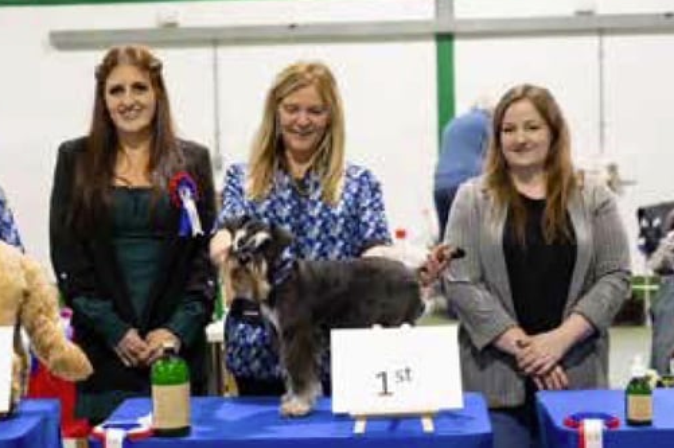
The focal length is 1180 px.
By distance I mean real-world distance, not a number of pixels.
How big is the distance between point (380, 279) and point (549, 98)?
63 centimetres

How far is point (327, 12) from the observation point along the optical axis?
30.2 ft

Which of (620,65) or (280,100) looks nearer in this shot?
(280,100)

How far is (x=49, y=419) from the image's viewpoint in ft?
7.97

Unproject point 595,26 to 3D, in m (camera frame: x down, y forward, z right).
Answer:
(-1.52, 9.13, 1.99)

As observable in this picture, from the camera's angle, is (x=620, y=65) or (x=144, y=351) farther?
(x=620, y=65)

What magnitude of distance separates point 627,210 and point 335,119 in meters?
7.13

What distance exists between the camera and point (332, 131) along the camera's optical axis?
103 inches

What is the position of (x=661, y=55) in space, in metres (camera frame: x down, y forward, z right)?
(-1.30, 9.20, 2.51)

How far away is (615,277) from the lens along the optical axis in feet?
8.98

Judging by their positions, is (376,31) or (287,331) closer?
(287,331)

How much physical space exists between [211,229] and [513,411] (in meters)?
0.86

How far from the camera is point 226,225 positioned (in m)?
2.47

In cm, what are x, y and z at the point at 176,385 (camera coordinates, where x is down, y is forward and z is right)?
(31, 223, -31)

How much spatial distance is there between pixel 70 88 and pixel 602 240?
7100 millimetres

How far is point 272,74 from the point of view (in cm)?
935

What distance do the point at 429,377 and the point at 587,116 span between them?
735 cm

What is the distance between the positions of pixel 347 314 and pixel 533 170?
2.06 ft

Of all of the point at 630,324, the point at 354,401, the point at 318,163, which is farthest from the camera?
the point at 630,324

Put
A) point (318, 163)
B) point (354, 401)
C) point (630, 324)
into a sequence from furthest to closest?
point (630, 324)
point (318, 163)
point (354, 401)

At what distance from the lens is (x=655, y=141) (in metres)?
9.29

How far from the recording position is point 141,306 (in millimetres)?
2866

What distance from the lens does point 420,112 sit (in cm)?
927
